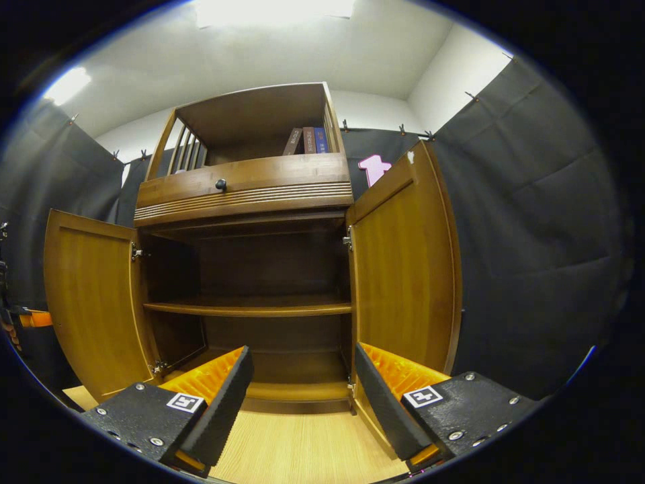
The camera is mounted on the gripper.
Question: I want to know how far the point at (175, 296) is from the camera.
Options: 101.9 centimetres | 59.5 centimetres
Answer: 59.5 centimetres

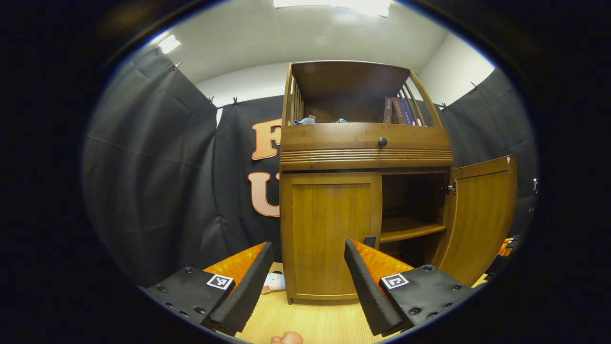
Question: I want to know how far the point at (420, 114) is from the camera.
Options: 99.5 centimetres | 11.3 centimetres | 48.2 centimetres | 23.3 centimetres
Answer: 48.2 centimetres

